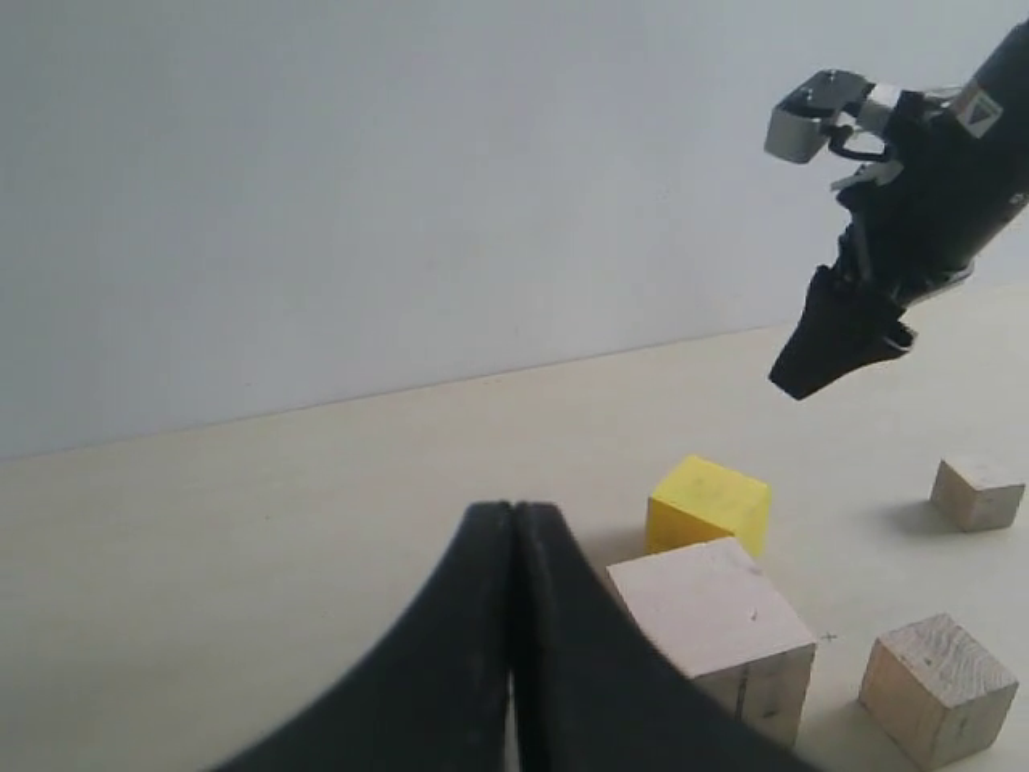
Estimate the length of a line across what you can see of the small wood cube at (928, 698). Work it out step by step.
True size ≈ 6.8 cm
Endpoints: (891, 736), (982, 645)
Size in pixels = √((982 − 891)² + (736 − 645)²) = 129 px
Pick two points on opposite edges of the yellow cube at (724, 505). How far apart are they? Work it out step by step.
True size ≈ 8.1 cm
Endpoints: (649, 503), (769, 507)
Size in pixels = √((769 − 649)² + (507 − 503)²) = 120 px
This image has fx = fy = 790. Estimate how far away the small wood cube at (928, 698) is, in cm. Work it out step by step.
Distance from the camera = focal length × true size / size in pixels = 790 × 6.8 / 129 = 41.6 cm
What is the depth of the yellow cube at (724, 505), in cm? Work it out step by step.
Distance from the camera = focal length × true size / size in pixels = 790 × 8.1 / 120 = 53.3 cm
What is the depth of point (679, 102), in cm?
72.1
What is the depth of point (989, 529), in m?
0.574
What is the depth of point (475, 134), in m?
0.676
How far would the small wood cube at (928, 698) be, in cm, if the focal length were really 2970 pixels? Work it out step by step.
Distance from the camera = focal length × true size / size in pixels = 2970 × 6.8 / 129 = 156.6 cm
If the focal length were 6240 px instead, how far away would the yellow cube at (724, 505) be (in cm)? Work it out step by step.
Distance from the camera = focal length × true size / size in pixels = 6240 × 8.1 / 120 = 421.2 cm
